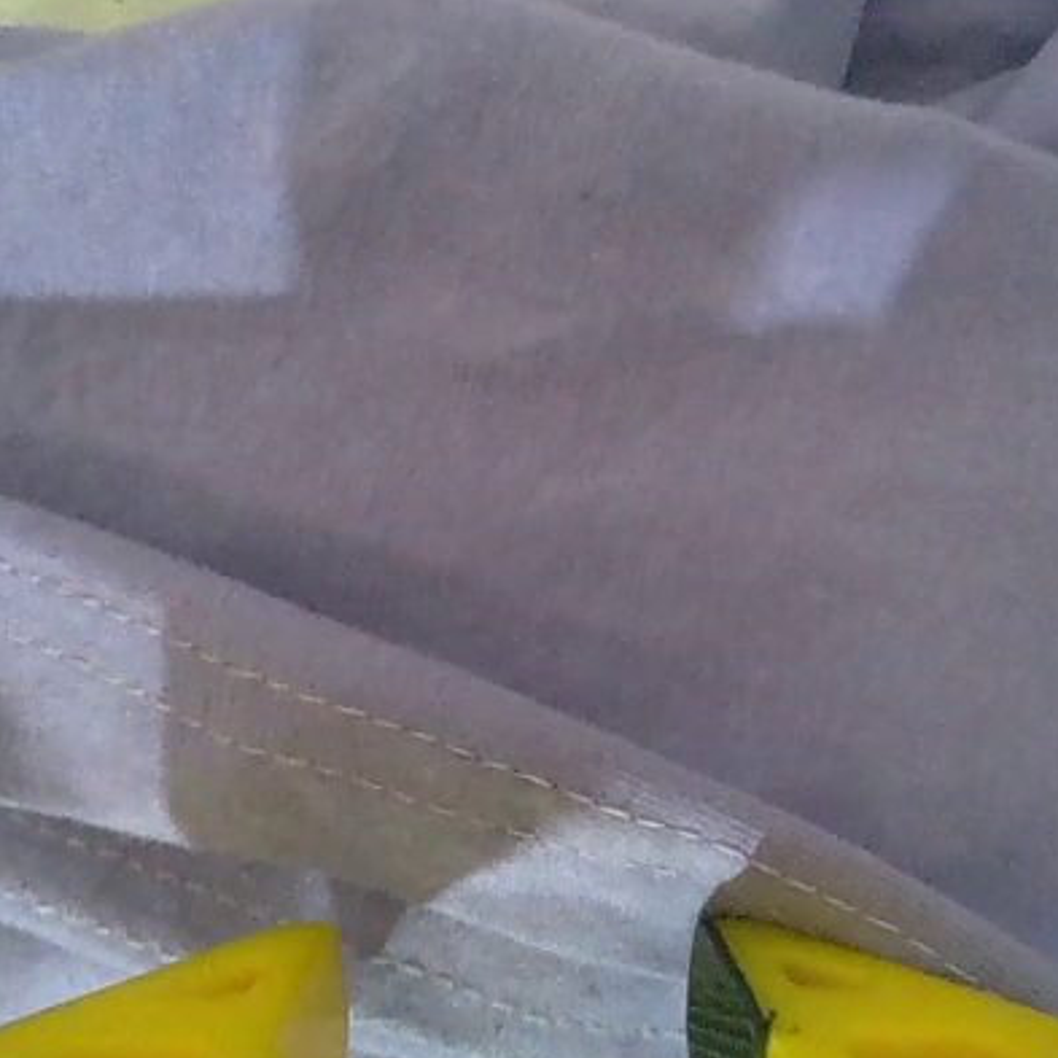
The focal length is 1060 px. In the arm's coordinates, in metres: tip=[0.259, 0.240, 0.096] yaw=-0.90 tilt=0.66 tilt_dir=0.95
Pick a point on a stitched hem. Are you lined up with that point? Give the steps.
Stitched hem: pixel (461, 765)
Where the gripper would land if lowered vertically: (523, 974)
Gap right in the image: about -0.002 m
Gap up in the image: about 0.018 m
Image right, in the arm's axes = (cos(yaw), sin(yaw)) = (cos(-0.90), sin(-0.90)) = (0.622, -0.783)
Image up, in the arm's axes = (-sin(yaw), cos(yaw)) = (0.783, 0.622)
Move = gap right * image right + gap up * image up = -0.002 * (0.622, -0.783) + 0.018 * (0.783, 0.622) = (0.013, 0.013) m
New position = tip + move = (0.259, 0.240) + (0.013, 0.013) = (0.272, 0.253) m
Length of the move = sqrt(0.013^2 + 0.013^2) = 0.018 m
Lined up (within 0.02 m)? 0.018 < 0.02, so yes
